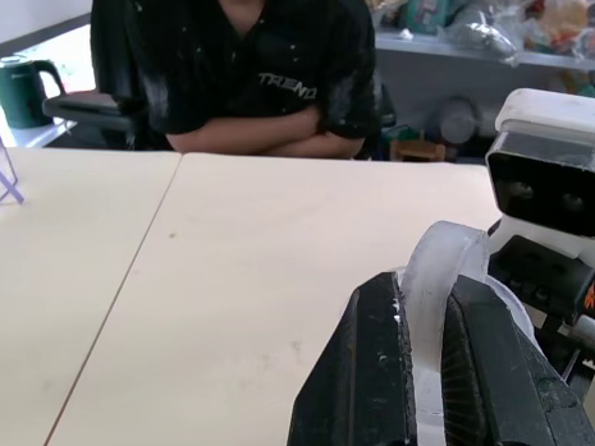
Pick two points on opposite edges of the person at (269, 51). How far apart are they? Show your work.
Actual size ≈ 43.0 cm
Edge pixels: (129, 51), (375, 51)
Apparent size = 375 − 129 = 246 px
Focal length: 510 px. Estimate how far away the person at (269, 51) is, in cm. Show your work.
Distance = focal length × actual size / apparent size = 510 × 43.0 / 246 = 89.1 cm
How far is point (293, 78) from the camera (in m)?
0.88
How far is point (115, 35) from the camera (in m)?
1.01
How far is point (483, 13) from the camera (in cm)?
134.5
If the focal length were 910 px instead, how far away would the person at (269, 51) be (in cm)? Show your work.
Distance = focal length × actual size / apparent size = 910 × 43.0 / 246 = 159.1 cm
